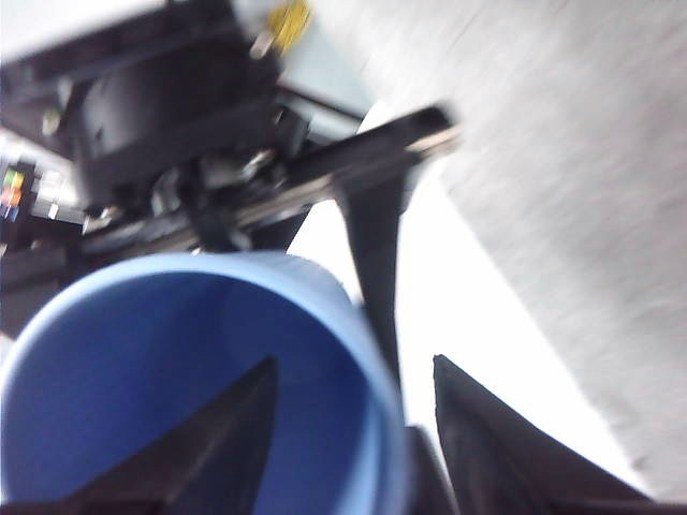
- Is pixel 215,399 more than 20 cm from where the picture was taken? Return a boolean.
= False
- Which of these is closer to the viewer: pixel 263,282 or pixel 380,270?
= pixel 263,282
- Given pixel 186,320 and pixel 114,395, return the one farther from the camera.
= pixel 186,320
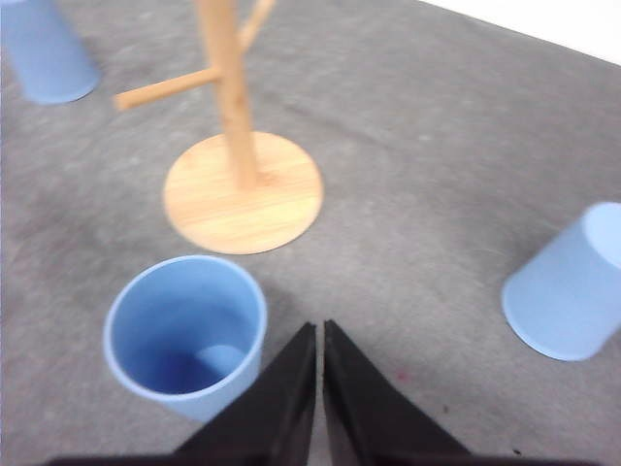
- Is pixel 338,364 more than 20 cm from where the picture was taken? Return a boolean.
= False
- Which of these is closer to the viewer: pixel 159,83 or pixel 87,195?
= pixel 159,83
- Given pixel 31,206 and pixel 79,340, return the one farther from the camera.
= pixel 31,206
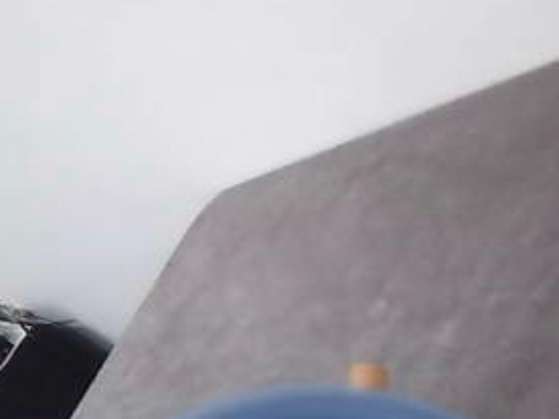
- Is pixel 53,379 more than 70 cm from where the picture was taken? Return a boolean.
= True
- Which of these is closer to the viewer: pixel 304,96 or pixel 525,102?
= pixel 525,102
- Given pixel 272,359 and pixel 235,189, return the one farther from the camera.
= pixel 235,189
